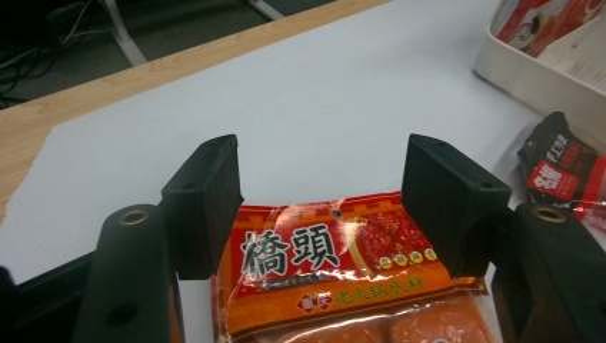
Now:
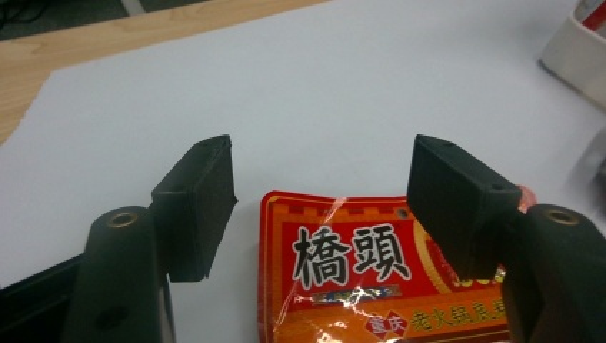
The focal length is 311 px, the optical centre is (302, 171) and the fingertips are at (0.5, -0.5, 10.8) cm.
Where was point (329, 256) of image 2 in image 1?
[271, 253]
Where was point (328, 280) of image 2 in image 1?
[270, 272]
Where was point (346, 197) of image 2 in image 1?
[288, 205]
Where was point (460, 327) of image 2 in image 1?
[375, 300]
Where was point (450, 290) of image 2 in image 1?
[372, 272]
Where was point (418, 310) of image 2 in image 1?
[342, 290]
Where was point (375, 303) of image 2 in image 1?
[307, 287]
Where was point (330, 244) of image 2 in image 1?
[273, 244]
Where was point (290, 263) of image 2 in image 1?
[239, 261]
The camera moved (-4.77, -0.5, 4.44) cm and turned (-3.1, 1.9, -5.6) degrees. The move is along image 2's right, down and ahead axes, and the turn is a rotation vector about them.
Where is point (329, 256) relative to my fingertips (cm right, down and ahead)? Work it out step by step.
Match in image 1: (271, 253)
Lens distortion: small
Without the rotation = (271, 253) rotated by (3.1, -1.9, 5.6) degrees = (254, 232)
Disparity in x = 254 − 329 = -75 px
Pixels from centre = 254 − 302 = -48 px
Depth = (focal length × move right − pixels from centre × move ahead) ÷ disparity = (311 × (-4.77) − (-48) × 4.44) ÷ (-75) = (-1483.47 − (-213.12)) ÷ (-75) = -1270.35 ÷ (-75) = 16.9 cm
Right of the camera = (x − centre x) × depth ÷ focal length = (329 − 302) × 16.9 ÷ 311 = 1.5 cm
Down from the camera = (y − centre y) × depth ÷ focal length = (256 − 171) × 16.9 ÷ 311 = 4.6 cm
Offset = (right, down, depth) − fingertips = (1.5, 4.6, 16.9) − (0.5, -0.5, 10.8) = (1.0, 5.1, 6.1) cm
Between the fingers? no
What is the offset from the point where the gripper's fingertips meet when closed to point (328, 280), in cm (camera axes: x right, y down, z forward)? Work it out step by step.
Match in image 1: (270, 272)
Lens distortion: small
Without the rotation = (270, 272) rotated by (3.1, -1.9, 5.6) degrees = (251, 250)
Disparity in x = 251 − 328 = -77 px
Pixels from centre = 251 − 302 = -51 px
Depth = (focal length × move right − pixels from centre × move ahead) ÷ disparity = (311 × (-4.77) − (-51) × 4.44) ÷ (-77) = (-1483.47 − (-226.44)) ÷ (-77) = -1257.03 ÷ (-77) = 16.3 cm
Right of the camera = (x − centre x) × depth ÷ focal length = (328 − 302) × 16.3 ÷ 311 = 1.4 cm
Down from the camera = (y − centre y) × depth ÷ focal length = (280 − 171) × 16.3 ÷ 311 = 5.7 cm
Offset = (right, down, depth) − fingertips = (1.4, 5.7, 16.3) − (0.5, -0.5, 10.8) = (0.9, 6.2, 5.5) cm
Between the fingers? no
